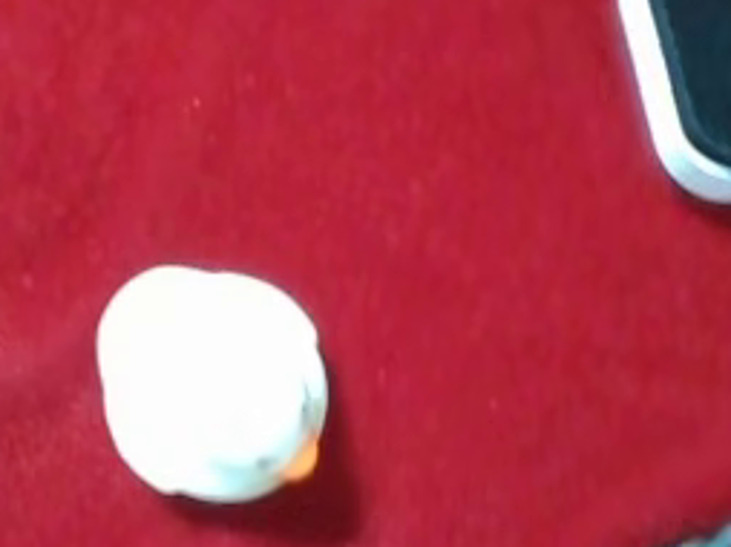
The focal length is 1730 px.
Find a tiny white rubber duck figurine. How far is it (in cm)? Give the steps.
Location: (208, 355)
Opposite edges: (212, 272), (212, 499)
Apparent size = 499 - 272 = 227 px
Actual size ~ 4.7 cm
Distance = focal length * actual size / apparent size = 1730 * 4.7 / 227 = 35.8 cm
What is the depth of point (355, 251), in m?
0.386
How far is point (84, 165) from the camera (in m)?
0.391
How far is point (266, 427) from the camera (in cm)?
33.7
